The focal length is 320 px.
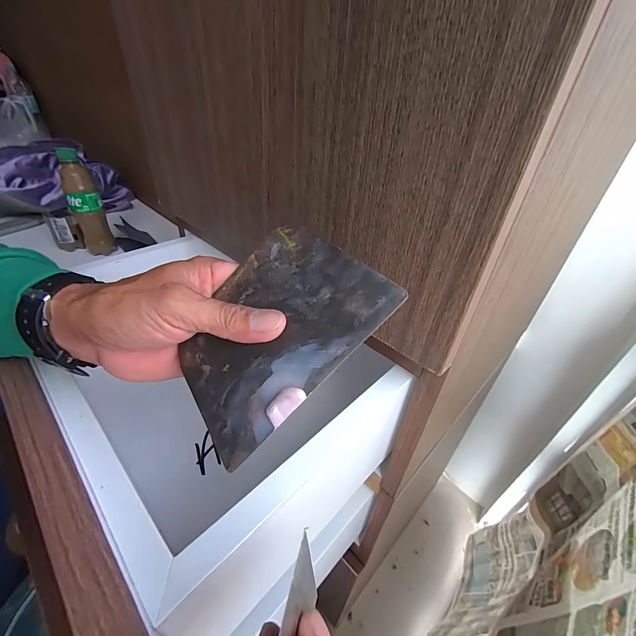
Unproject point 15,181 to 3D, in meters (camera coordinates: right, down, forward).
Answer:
(-0.648, -0.292, 0.686)

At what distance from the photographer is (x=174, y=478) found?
1.088 feet

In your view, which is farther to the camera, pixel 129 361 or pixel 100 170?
pixel 100 170

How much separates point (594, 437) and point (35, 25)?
242.8 cm

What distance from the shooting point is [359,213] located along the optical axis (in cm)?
22.9

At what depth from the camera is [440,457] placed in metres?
0.993

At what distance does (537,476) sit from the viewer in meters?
0.778

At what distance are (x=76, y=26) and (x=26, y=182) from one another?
45.74 inches

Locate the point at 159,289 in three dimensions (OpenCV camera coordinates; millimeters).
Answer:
(-94, -17, 190)

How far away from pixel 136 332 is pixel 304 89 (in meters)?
0.194

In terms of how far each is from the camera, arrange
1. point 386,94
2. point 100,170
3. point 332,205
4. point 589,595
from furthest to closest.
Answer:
point 100,170 > point 589,595 > point 332,205 > point 386,94

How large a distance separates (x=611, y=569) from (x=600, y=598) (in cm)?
3.6

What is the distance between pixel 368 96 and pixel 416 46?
0.034m

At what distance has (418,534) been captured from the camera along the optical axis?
98.8 centimetres

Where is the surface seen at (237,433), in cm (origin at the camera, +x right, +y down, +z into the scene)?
(-4.9, 7.0, 19.4)

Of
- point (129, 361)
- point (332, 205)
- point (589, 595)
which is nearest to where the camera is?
point (129, 361)

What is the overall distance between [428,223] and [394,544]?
3.617 feet

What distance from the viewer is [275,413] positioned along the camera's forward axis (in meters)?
0.186

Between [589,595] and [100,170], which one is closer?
[589,595]

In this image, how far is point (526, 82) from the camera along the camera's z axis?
137 millimetres

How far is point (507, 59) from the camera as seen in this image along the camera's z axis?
139 mm

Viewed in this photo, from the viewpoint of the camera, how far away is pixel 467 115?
0.158 m

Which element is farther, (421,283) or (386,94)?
(421,283)
